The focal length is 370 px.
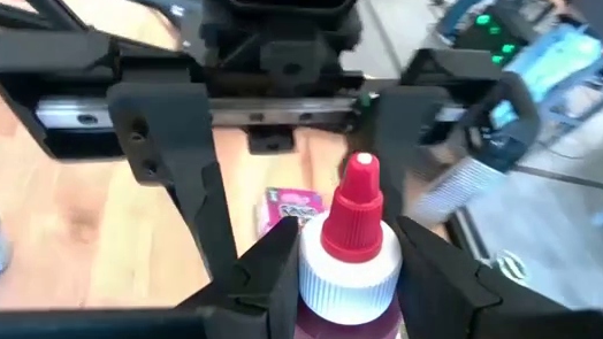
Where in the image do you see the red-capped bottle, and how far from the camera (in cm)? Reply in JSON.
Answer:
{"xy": [343, 270], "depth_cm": 8.5}

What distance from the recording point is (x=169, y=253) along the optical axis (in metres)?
0.38

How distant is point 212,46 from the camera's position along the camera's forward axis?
0.482 ft

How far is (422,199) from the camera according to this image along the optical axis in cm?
46.8

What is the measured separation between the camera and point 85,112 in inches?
5.27

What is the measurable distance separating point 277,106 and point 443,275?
10.2 cm

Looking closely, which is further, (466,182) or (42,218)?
(466,182)

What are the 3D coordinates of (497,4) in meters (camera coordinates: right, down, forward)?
(1.778, -1.502, 3.304)

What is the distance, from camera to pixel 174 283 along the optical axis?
0.37m

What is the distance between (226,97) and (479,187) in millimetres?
380

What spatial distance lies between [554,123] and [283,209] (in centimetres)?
383.3

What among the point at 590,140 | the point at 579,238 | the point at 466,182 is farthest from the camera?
the point at 590,140

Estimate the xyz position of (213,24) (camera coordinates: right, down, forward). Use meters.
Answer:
(-0.033, -0.054, 0.141)

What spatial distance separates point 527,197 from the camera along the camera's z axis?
98.13 inches

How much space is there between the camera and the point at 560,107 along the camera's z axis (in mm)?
3221

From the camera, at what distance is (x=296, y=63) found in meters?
0.14

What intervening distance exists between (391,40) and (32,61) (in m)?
3.24

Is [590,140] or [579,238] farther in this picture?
[590,140]
